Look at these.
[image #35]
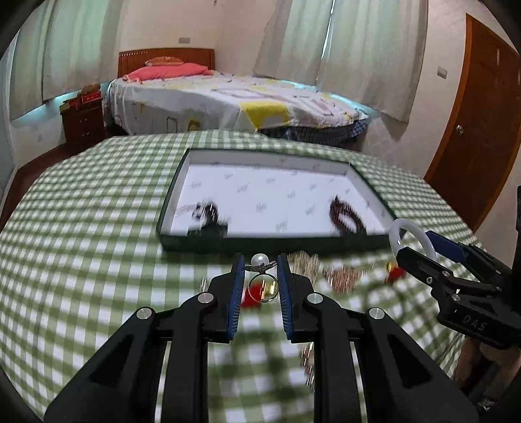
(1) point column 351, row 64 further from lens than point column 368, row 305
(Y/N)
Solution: Y
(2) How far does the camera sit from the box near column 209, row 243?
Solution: about 0.193 metres
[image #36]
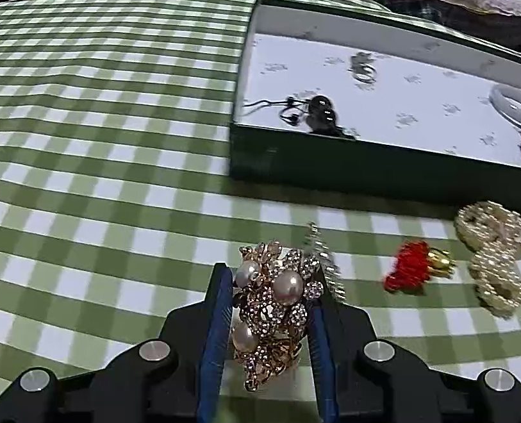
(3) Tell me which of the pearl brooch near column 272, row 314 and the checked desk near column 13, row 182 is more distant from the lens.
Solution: the checked desk
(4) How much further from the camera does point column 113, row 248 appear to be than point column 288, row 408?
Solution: about 0.038 metres
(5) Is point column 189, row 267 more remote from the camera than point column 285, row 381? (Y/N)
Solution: Y
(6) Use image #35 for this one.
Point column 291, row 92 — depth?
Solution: about 1.124 metres
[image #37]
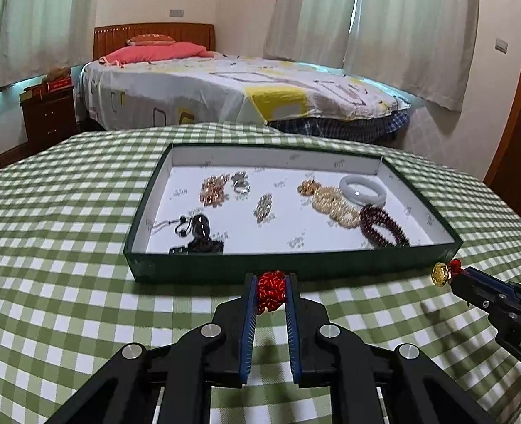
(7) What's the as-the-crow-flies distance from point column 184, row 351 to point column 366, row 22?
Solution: about 2.004 metres
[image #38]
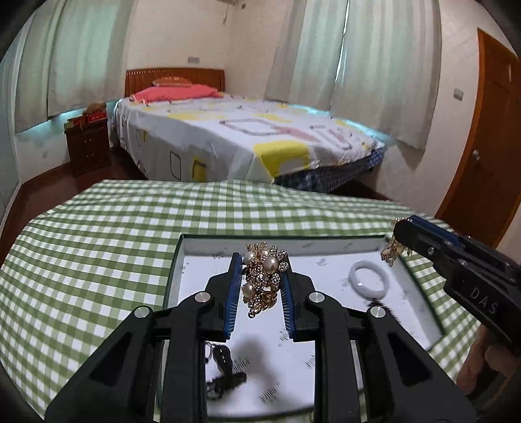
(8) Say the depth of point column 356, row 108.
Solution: about 1.382 metres
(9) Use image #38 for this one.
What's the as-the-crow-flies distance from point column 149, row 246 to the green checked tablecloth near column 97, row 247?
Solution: about 0.092 metres
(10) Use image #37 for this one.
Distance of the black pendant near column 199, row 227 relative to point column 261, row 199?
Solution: about 0.089 metres
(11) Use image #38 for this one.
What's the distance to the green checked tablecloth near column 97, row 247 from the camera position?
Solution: about 0.230 metres
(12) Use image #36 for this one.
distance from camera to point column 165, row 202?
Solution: about 0.192 metres
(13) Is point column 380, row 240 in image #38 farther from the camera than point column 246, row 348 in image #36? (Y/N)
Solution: Y
